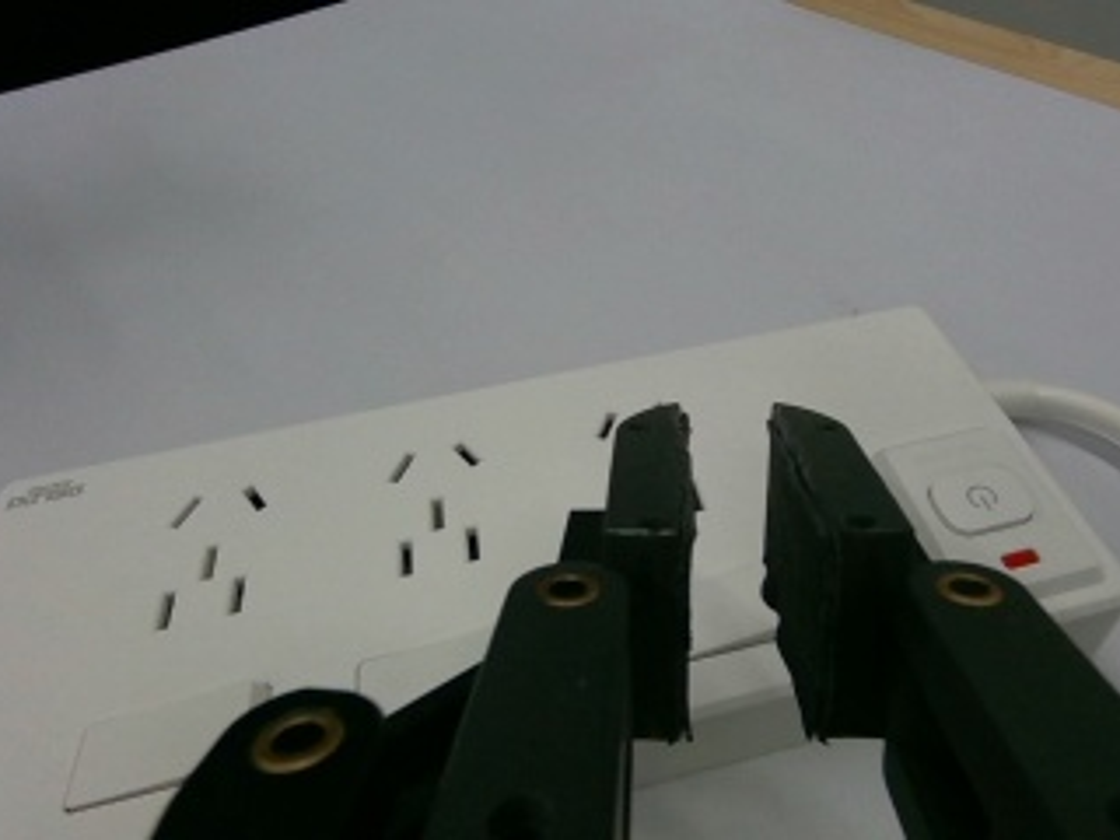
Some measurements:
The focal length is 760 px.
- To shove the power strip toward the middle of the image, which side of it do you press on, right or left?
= left
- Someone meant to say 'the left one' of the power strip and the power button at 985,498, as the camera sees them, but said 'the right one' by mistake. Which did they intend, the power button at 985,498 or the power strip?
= the power strip
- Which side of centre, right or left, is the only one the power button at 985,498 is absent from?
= left
